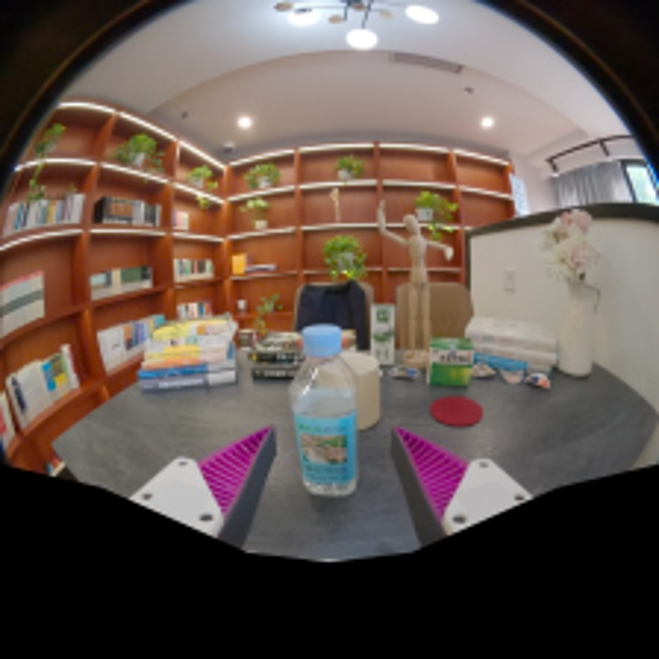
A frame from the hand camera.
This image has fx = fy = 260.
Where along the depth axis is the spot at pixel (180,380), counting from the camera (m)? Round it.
0.5 metres.
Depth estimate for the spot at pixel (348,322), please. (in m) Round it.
1.1 metres.
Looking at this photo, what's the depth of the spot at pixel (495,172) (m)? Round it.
2.1 metres.
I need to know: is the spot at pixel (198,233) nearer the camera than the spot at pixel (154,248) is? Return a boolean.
False
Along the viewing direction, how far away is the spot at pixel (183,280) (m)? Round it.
2.0 metres.
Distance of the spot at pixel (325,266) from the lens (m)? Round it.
2.6 metres.
